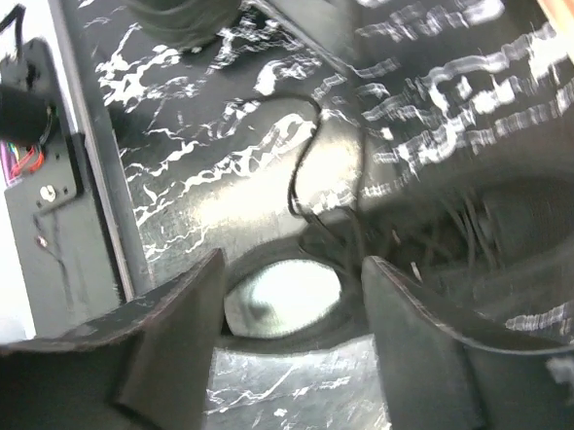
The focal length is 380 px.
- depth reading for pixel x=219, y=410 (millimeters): 347
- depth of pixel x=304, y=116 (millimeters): 338
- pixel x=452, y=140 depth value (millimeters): 297
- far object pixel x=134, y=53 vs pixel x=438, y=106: pixel x=134, y=53
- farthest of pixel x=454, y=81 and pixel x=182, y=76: pixel x=182, y=76
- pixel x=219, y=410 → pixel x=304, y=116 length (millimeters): 277
